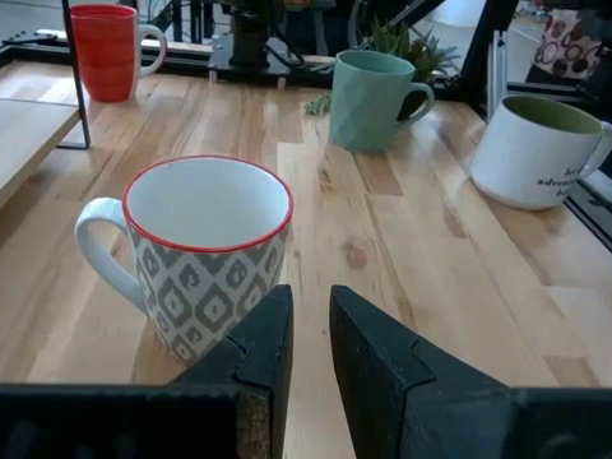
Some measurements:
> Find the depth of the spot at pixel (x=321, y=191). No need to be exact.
approx. 420 millimeters
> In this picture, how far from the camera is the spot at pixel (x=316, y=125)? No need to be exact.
approx. 549 millimeters
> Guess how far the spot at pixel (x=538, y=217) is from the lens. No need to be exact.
approx. 437 millimeters
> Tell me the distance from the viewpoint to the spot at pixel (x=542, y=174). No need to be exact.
approx. 413 millimeters
